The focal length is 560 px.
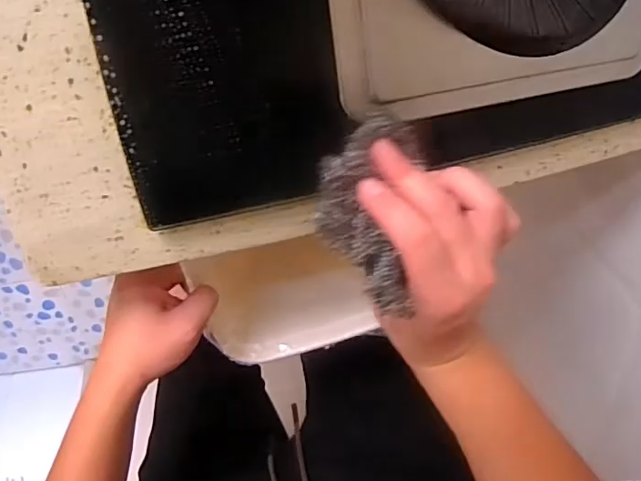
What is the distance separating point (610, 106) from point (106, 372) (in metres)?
0.426

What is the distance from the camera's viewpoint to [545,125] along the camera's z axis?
1.169ft

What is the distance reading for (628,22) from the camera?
1.053 feet

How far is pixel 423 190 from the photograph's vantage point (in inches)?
12.57

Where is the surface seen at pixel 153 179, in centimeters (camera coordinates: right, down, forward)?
(-9.7, -3.4, 31.6)

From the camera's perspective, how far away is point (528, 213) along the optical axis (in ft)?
2.301

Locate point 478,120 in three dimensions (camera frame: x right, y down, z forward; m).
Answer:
(0.100, -0.073, 0.340)

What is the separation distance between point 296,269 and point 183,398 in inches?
11.81

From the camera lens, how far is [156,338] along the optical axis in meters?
0.414

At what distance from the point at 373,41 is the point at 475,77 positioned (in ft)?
0.221

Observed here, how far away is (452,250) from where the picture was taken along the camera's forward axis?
1.040 feet

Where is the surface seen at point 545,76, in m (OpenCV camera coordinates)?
(0.145, -0.099, 0.326)

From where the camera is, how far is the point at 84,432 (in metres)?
0.389

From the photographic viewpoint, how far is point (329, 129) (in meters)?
0.318

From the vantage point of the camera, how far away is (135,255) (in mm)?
356
